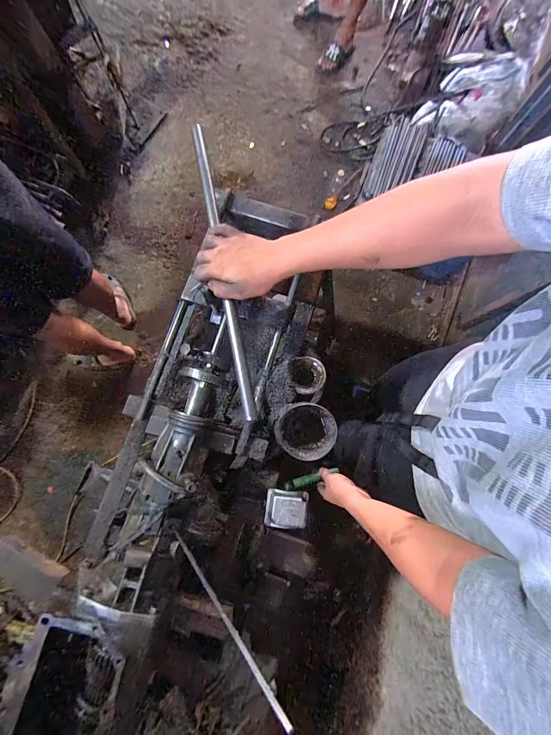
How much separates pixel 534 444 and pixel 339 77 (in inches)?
80.20

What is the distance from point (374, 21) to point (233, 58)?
0.786m

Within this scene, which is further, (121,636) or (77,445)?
(77,445)

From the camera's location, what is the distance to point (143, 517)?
0.517 m

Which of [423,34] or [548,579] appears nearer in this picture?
[548,579]

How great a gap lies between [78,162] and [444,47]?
1890mm

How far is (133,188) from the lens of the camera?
1.515m

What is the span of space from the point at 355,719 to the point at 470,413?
4.177ft

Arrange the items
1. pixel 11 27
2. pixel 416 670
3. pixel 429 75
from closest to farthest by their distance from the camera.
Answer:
pixel 416 670 < pixel 11 27 < pixel 429 75

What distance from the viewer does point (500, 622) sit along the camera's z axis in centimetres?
25.8

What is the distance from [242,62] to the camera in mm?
1700

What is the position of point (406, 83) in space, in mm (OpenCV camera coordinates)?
(651, -1410, 1568)

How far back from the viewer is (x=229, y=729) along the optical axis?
1.051 m

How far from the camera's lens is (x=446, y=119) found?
1.308m

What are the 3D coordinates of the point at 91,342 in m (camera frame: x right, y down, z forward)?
(-0.646, -0.088, 1.108)

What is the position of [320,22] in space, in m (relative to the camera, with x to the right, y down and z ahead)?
(0.240, -1.844, 1.690)

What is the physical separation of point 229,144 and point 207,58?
0.589 meters

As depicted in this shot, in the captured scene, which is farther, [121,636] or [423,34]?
[423,34]

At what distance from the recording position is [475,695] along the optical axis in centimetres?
28.0

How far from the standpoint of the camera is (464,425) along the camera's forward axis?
357mm

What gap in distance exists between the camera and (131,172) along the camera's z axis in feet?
4.989

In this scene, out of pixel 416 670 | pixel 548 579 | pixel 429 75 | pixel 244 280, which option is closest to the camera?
pixel 548 579

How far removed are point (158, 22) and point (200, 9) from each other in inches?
9.71
